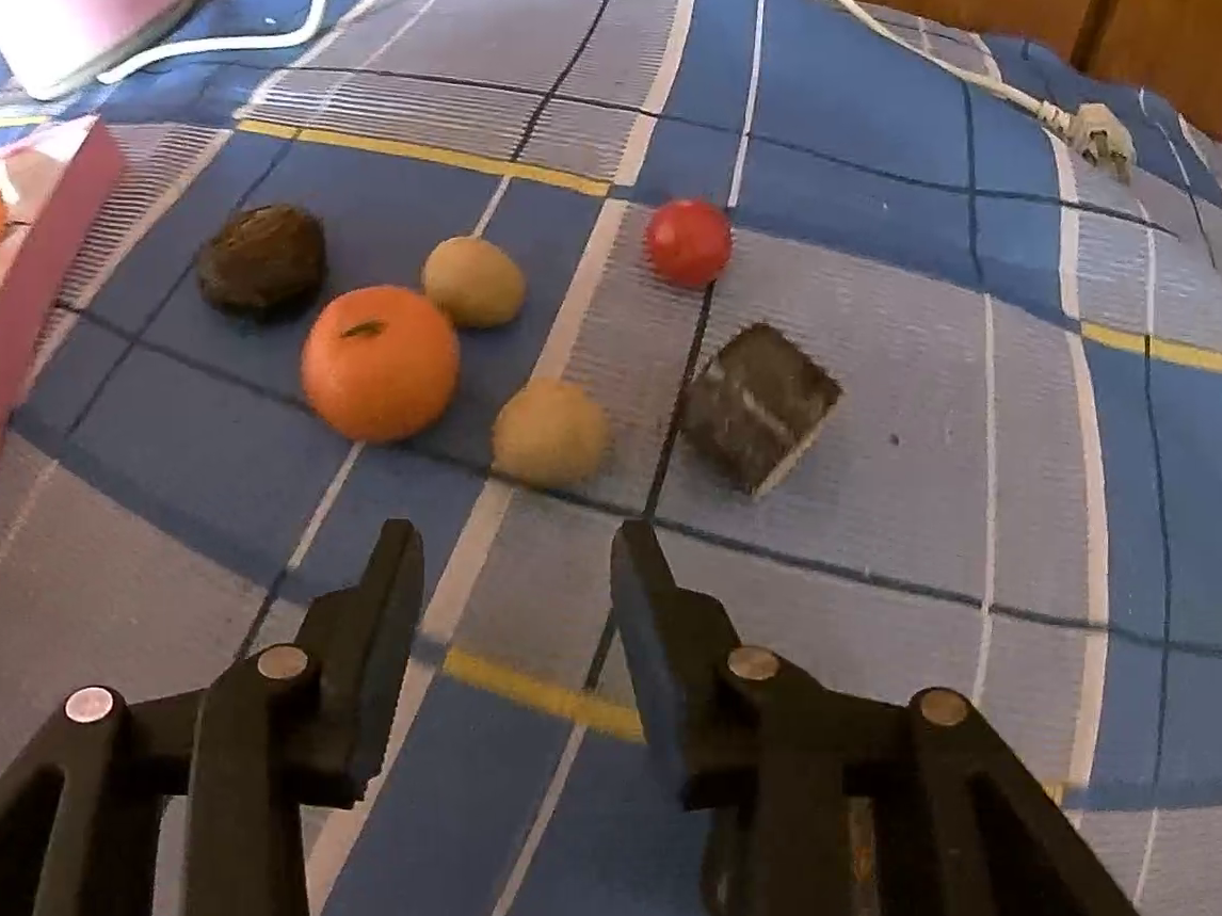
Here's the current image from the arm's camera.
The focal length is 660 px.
For the larger smooth orange versus the shiny red tomato, closer to the camera is the larger smooth orange.
The distance between the camera and the blue checked cloth comes out to 21 cm.
